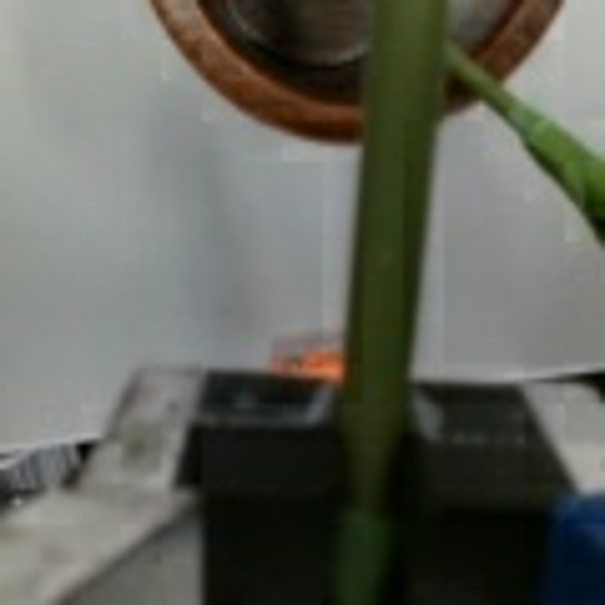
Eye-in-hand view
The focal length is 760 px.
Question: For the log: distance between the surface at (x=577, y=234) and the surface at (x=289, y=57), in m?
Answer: My estimate is 0.144 m.

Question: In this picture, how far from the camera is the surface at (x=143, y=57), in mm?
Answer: Around 293 mm.

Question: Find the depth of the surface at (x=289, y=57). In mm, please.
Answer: That's 276 mm.

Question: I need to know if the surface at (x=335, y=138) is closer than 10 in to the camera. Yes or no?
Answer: yes

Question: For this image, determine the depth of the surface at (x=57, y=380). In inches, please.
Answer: About 13.4 in.

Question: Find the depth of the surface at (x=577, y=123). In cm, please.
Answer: Looks like 31.2 cm.

